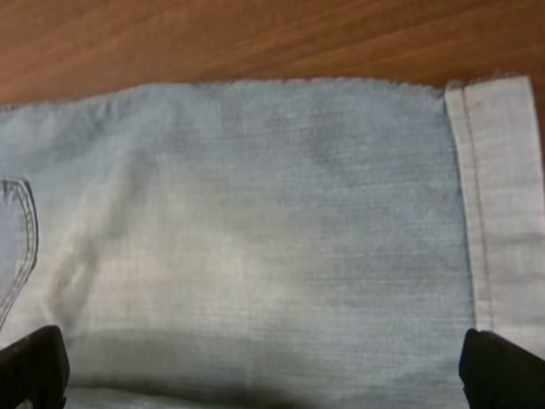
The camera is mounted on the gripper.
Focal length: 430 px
Input: If the gripper moves 30 cm in the direction it points, is it still short of the denim shorts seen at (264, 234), or not?
Output: No
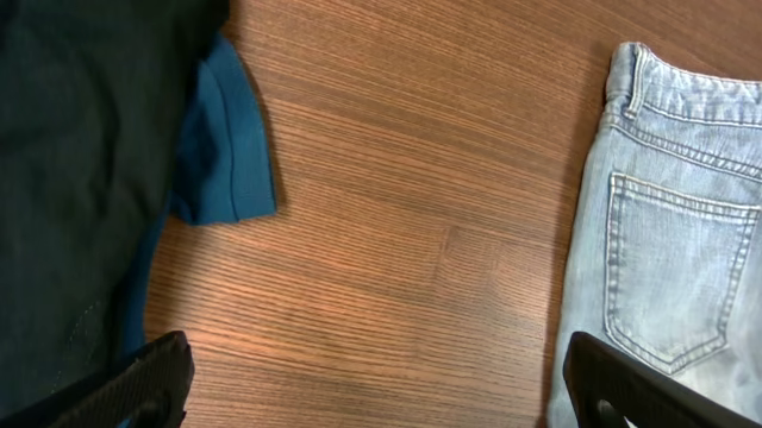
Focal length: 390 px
Input: If the gripper moves 10 cm in the direction it points, is it still short of the denim seen at (662, 283), or not?
Output: Yes
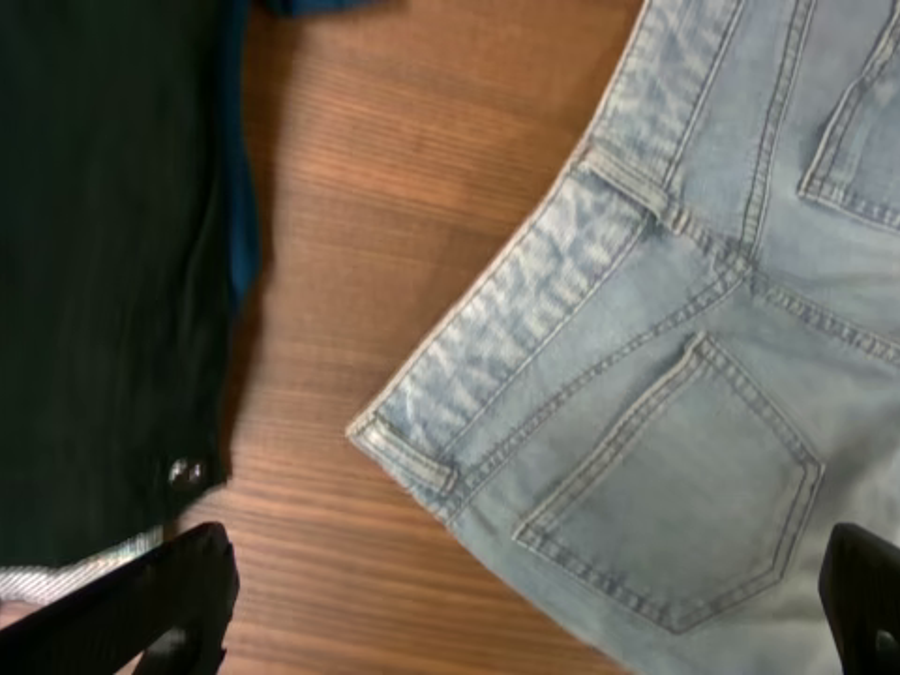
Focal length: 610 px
Input: If the gripper moves 10 cm in the direction it points, is it still short of the denim seen at (784, 338), or not?
Output: Yes
